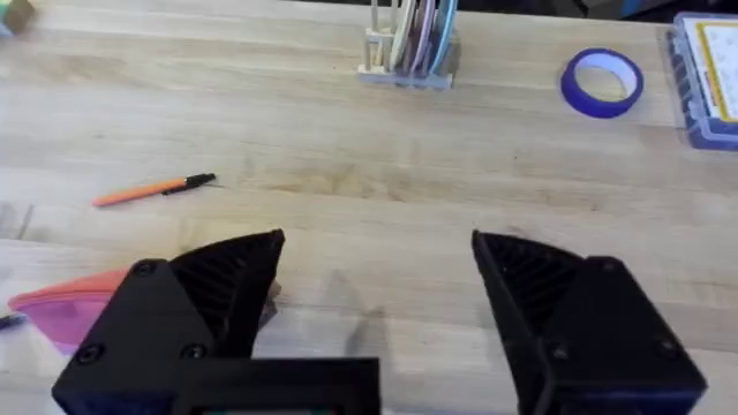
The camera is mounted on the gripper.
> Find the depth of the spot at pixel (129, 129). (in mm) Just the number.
552
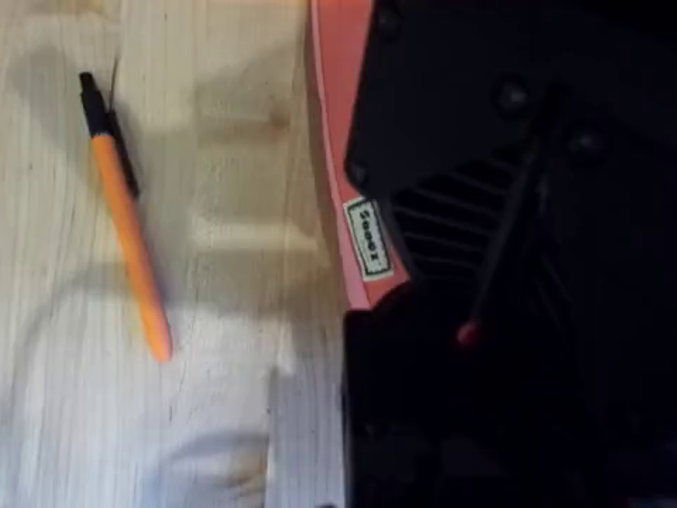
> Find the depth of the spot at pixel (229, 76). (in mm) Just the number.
268
